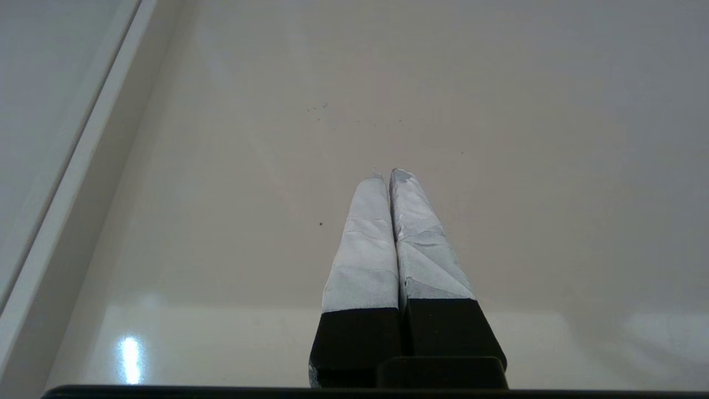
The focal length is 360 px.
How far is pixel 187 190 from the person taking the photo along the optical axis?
0.26 m

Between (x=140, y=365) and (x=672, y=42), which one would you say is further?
(x=672, y=42)

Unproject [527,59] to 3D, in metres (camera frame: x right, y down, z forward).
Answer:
(0.140, -0.118, 0.292)

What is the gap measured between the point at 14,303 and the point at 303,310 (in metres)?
0.17

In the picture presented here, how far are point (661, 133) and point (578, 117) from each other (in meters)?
0.06

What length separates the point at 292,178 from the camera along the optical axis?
0.849ft

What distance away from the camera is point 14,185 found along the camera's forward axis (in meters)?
0.27

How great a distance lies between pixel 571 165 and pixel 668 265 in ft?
0.27

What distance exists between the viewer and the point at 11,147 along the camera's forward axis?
28.7 centimetres

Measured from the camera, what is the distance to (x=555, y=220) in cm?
23.2

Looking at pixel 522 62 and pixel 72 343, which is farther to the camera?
pixel 522 62

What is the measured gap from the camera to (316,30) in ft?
1.06

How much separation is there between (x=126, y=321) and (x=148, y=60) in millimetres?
219

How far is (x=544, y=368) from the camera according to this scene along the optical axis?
0.641 feet

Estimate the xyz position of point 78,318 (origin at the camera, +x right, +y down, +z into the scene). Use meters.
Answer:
(-0.175, 0.072, 0.224)

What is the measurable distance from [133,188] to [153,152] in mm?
33

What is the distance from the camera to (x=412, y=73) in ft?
0.96

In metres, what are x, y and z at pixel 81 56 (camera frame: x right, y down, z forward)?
(-0.254, -0.137, 0.330)

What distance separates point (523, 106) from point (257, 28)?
243 mm

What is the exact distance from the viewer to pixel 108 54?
0.29 metres

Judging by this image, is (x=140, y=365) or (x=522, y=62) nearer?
(x=140, y=365)
